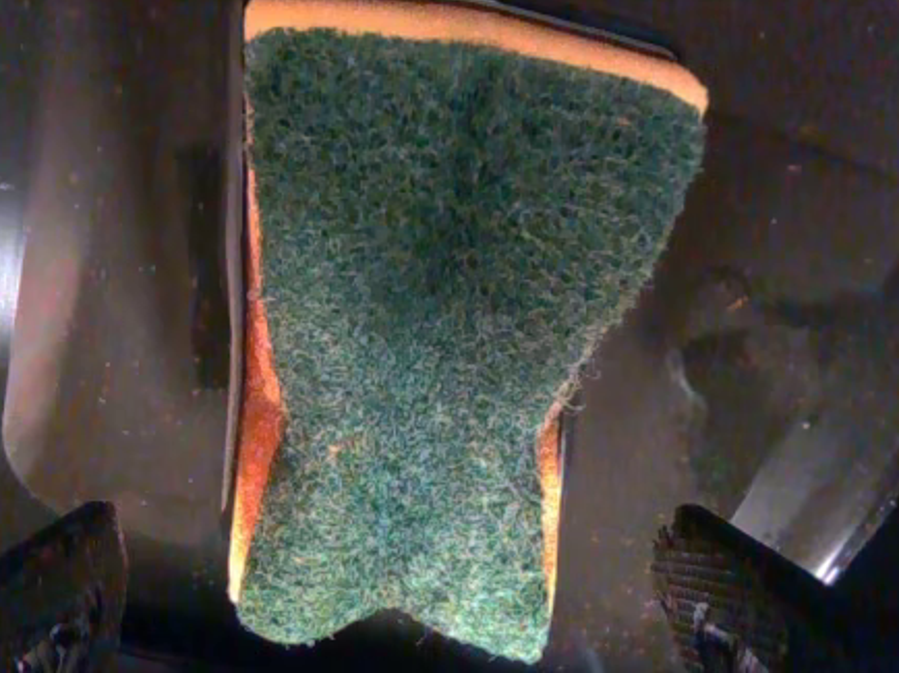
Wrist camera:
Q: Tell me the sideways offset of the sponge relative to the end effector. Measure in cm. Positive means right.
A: +0.8
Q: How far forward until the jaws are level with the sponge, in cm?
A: 1.6
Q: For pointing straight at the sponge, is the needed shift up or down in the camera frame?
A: up
